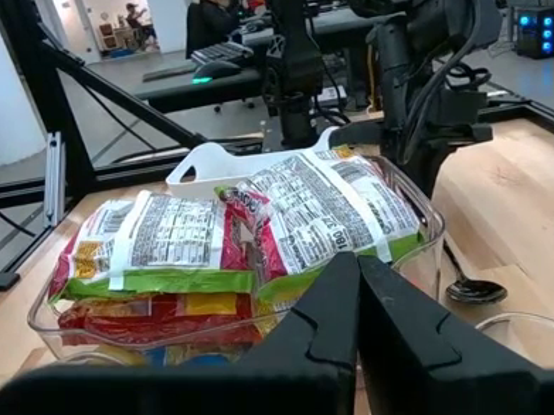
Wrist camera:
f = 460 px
3D dist the point at (104, 57) to the point at (455, 105) ... 203.5 in
the point at (455, 105) distance from lens ... 16.4 in
distance from camera to the point at (82, 218) ... 27.0 in
